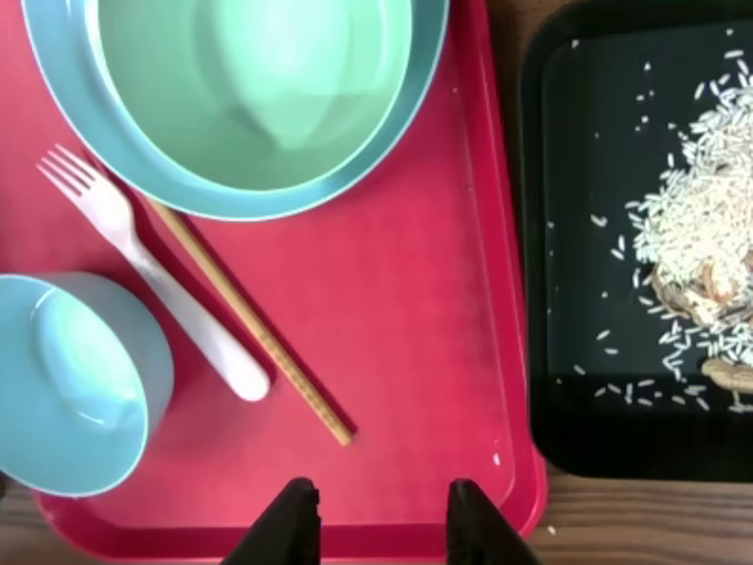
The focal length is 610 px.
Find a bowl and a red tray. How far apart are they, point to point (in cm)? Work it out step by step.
Bowl: at (48, 378), depth ≈ 34.9 cm
Red tray: at (425, 284), depth ≈ 28.7 cm
Gap in the image plane ≈ 21.9 cm
Depth gap = 34.9 - 28.7 = 6.2 cm
Total distance = √(gap in the image plane² + depth gap²) = √(21.9² + 6.2²) = 22.8 cm
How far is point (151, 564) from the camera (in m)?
0.362
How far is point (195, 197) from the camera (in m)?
0.280
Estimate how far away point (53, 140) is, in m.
0.304
